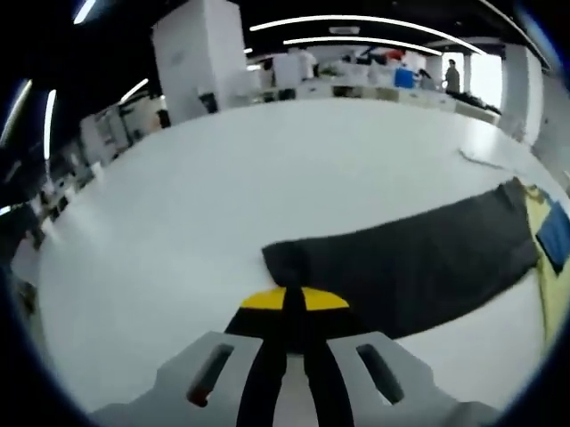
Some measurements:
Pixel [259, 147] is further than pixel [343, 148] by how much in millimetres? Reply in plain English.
Close to 51 millimeters.

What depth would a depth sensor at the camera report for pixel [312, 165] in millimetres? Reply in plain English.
I'd say 264 millimeters.

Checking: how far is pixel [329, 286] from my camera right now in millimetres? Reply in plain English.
About 125 millimeters.

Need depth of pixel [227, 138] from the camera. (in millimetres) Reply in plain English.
It's roughly 446 millimeters from the lens.

